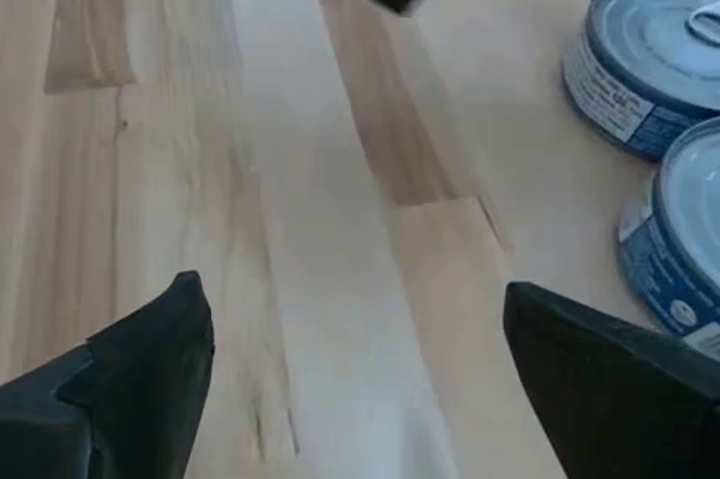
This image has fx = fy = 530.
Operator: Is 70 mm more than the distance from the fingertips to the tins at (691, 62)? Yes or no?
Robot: No.
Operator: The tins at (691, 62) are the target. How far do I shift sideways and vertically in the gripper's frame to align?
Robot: 130 mm right, 38 mm up.
